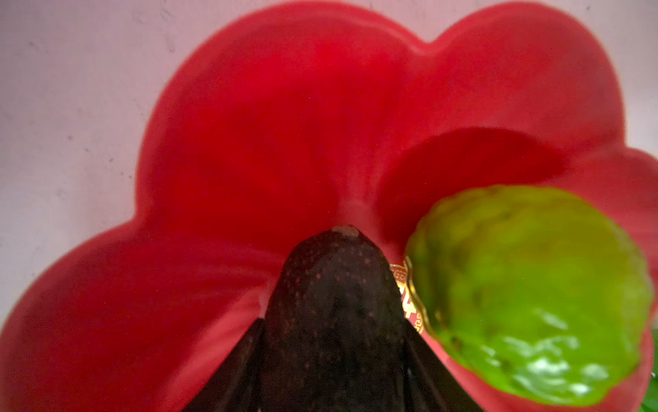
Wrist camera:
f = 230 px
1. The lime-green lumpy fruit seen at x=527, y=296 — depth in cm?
About 6.4 centimetres.
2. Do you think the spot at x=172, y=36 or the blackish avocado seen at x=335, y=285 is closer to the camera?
It's the blackish avocado seen at x=335, y=285.
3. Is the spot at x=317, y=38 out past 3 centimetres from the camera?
Yes.
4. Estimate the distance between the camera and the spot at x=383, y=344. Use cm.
Somewhere near 6.8 centimetres.
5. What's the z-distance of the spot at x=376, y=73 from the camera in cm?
The camera is 6.8 centimetres from the spot at x=376, y=73.
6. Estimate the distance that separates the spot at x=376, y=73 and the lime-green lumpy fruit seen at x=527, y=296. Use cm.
Around 7.3 centimetres, point to point.
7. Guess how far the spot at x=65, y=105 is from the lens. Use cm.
8.9 centimetres, roughly.
